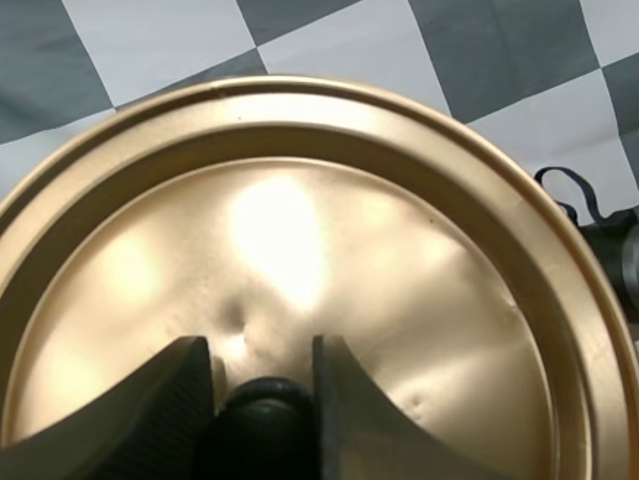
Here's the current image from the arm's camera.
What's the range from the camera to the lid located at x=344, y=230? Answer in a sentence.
The lid located at x=344, y=230 is at a depth of 15.4 centimeters.
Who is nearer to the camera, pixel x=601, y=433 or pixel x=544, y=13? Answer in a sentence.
Of pixel x=601, y=433 and pixel x=544, y=13, the shallower in depth is pixel x=601, y=433.
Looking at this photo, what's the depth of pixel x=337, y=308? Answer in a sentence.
As far as I can tell, pixel x=337, y=308 is 15.1 centimeters from the camera.
